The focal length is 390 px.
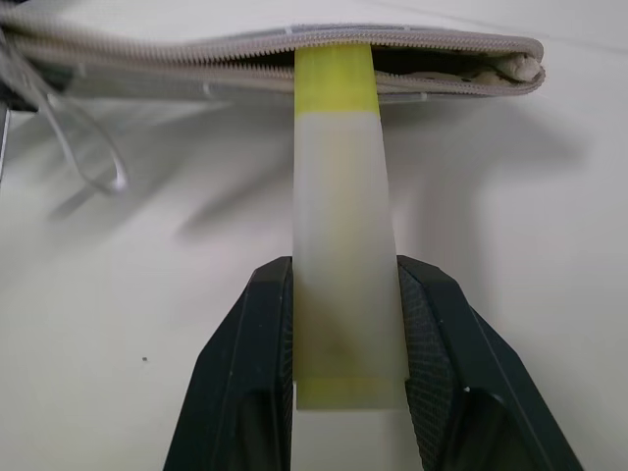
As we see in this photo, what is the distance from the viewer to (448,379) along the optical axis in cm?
6.0

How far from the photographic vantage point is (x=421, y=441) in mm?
71

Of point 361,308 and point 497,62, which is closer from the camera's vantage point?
point 361,308

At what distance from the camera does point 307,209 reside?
92 millimetres

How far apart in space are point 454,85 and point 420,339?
0.097 metres

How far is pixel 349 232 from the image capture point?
0.089 metres

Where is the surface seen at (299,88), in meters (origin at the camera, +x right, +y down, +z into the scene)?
(-0.003, -0.041, 0.107)

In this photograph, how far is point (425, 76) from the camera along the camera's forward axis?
128 mm

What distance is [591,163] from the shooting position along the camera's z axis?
16.5 centimetres

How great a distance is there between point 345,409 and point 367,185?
5.0cm

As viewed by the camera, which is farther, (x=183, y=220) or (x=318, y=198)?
(x=183, y=220)

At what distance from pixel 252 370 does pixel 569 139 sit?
18.4 cm

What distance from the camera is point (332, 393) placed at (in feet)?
0.251

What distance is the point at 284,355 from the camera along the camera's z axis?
0.062 m

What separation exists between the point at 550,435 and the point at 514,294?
0.089m

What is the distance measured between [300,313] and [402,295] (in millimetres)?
22

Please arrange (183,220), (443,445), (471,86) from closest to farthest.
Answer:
(443,445)
(471,86)
(183,220)

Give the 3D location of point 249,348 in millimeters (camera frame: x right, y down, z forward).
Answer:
(-10, 19, 63)

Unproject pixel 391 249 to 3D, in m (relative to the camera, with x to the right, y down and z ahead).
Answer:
(0.019, 0.003, 0.089)

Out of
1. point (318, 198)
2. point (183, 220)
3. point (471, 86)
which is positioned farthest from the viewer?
point (183, 220)

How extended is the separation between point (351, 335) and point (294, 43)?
0.079 m

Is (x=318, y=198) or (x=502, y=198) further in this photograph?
(x=502, y=198)

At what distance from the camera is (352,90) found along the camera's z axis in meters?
0.104
